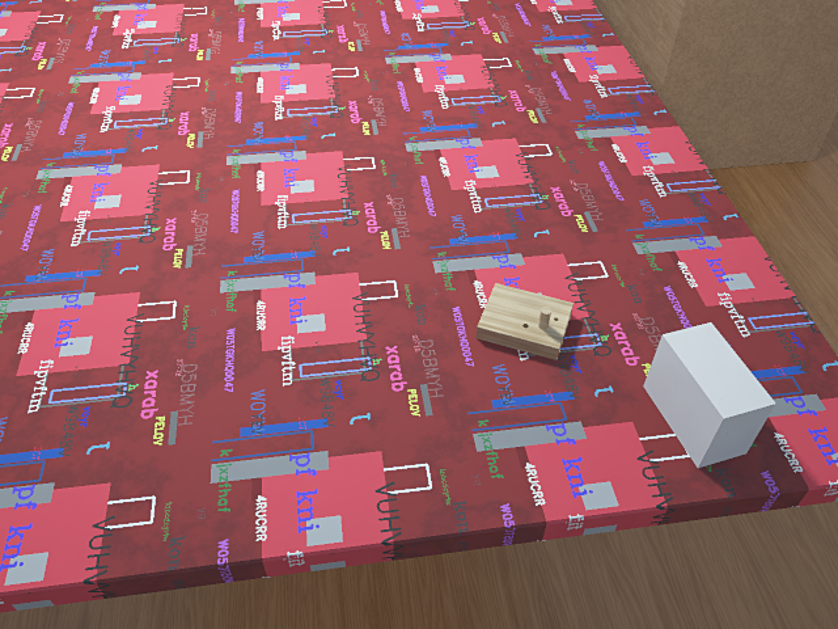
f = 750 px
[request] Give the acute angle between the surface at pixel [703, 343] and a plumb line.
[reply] around 90°
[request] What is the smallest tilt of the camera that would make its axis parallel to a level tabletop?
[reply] around 47°
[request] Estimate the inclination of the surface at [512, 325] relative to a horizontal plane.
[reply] around 0°
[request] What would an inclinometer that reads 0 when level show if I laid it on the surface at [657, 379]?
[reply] around 90°
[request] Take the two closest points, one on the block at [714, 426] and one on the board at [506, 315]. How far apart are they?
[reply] around 8 centimeters
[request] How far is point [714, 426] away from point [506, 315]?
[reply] around 21 centimeters
